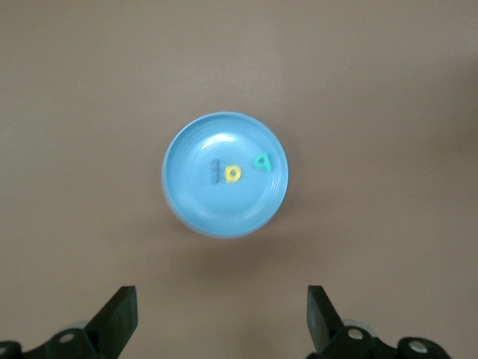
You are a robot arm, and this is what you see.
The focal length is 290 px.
Tell me whether the blue plate near <194, 202> sits left of the fingers.
yes
What is the forward (approach-axis) distance from the jaw tips to the blue plate near <194, 202>, in millimeters? No need to be exact. Don't use digits.
three hundred nineteen millimetres
Measure how far the blue plate near <194, 202> sits above or below the gripper's centerline in the wrist view. [millimeters] No need to be exact. Don't use digits.
up by two millimetres
